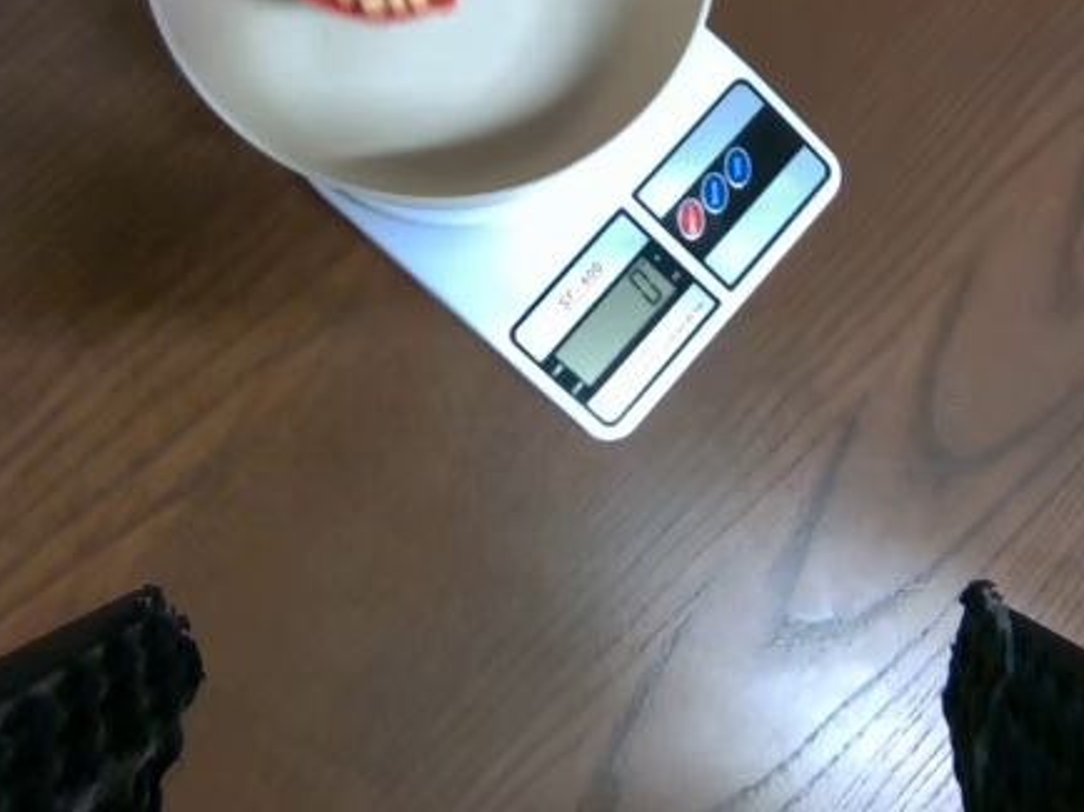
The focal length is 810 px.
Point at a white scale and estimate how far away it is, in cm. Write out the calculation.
Position in the image: (603, 273)
Edges: (465, 320), (717, 39)
Span in pixels = sqrt((717 - 465)**2 + (320 - 39)**2) = 377 px
Real span ~ 15.1 cm
Depth = focal length * real span / span in pixels = 810 * 15.1 / 377 = 32.4 cm
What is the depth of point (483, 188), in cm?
27.9
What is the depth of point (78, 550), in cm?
31.0
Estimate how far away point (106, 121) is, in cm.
32.3
